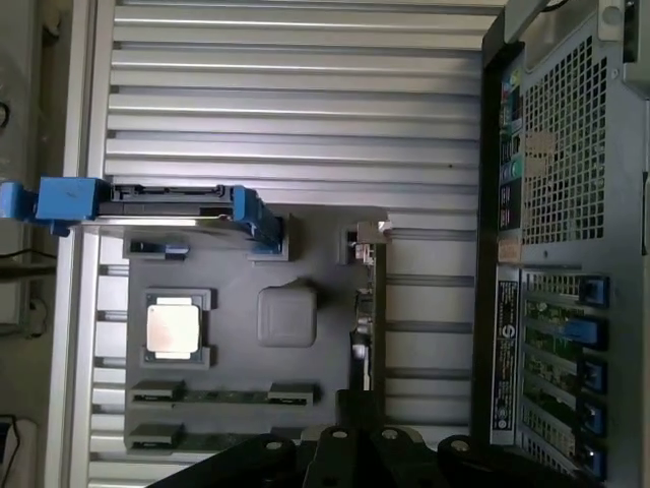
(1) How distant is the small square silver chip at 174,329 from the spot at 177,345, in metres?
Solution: 0.012 metres.
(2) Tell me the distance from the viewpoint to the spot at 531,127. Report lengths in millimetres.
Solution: 272 millimetres.
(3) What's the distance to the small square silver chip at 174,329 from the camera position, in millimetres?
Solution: 317 millimetres.
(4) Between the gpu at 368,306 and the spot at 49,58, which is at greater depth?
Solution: The spot at 49,58.
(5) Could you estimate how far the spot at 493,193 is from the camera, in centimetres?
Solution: 32.3 centimetres.
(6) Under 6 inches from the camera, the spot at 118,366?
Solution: No.
